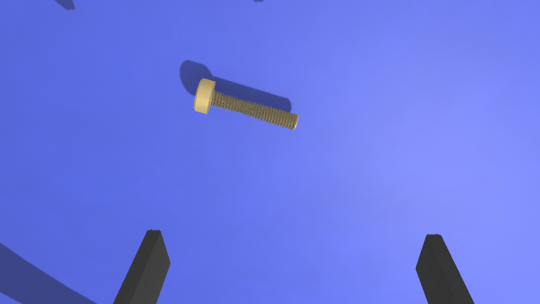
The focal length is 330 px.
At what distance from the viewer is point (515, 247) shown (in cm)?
31.2

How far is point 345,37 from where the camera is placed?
0.214m

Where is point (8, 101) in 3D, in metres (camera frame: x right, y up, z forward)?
(-0.195, 0.037, 0.247)

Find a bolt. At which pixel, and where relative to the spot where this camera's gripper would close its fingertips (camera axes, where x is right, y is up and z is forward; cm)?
[259, 111], offset (-1.6, 6.7, 9.0)

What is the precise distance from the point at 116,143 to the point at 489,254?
0.352 m

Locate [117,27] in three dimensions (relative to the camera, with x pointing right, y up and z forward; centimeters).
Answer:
(-9.9, 8.1, 21.6)

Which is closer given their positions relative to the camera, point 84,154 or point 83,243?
point 84,154

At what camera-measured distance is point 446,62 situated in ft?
0.724

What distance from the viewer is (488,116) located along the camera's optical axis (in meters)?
0.241

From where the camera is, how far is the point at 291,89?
23.4 cm

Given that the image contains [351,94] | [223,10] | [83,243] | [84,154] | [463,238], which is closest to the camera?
[223,10]

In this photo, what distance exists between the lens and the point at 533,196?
27.9 centimetres

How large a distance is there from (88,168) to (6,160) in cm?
6.7

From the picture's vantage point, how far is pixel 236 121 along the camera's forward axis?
0.819 feet

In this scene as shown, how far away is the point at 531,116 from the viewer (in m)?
0.239

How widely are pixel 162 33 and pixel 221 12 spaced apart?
4.2 cm

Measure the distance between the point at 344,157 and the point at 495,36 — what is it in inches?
4.95

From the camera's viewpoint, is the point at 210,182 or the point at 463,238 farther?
the point at 463,238
